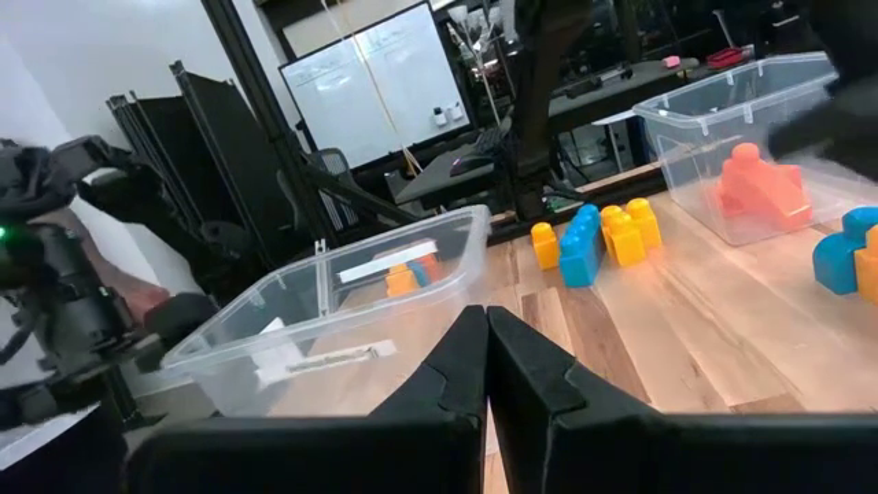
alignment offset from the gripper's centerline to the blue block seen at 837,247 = Right 30.4 centimetres, down 6.9 centimetres.
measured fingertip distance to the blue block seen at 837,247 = 39.2 centimetres.
